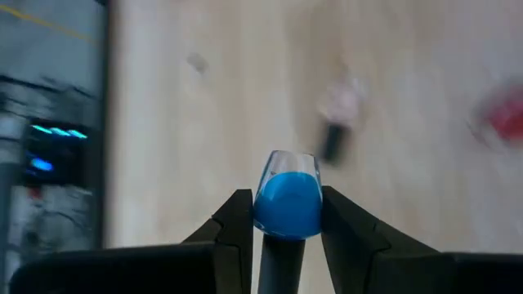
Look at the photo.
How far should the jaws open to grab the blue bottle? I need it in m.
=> 0.023 m
